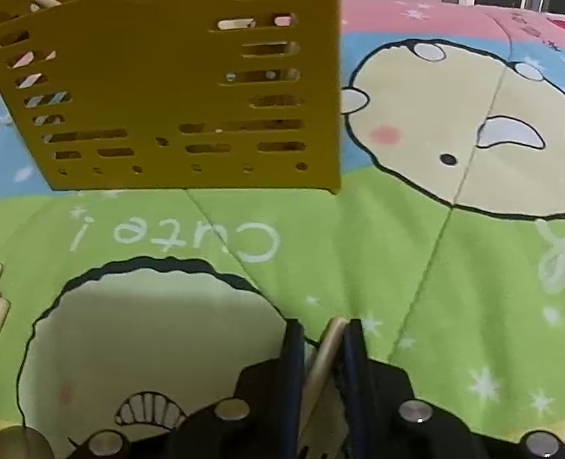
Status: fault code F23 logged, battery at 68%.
<question>How far does the yellow slotted holder at pixel (179, 49) sit from the spot at (183, 384)? Roughly is fine.</question>
<answer>about 4 inches</answer>
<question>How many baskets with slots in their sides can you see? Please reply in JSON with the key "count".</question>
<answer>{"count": 1}</answer>
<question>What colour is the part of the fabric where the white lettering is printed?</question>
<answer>The fabric behind the white lettering is green.</answer>
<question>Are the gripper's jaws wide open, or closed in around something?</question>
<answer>The gripper is mostly closed, with its jaws close together around a thin, pale stick.</answer>
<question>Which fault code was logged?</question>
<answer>Fault code F23.</answer>
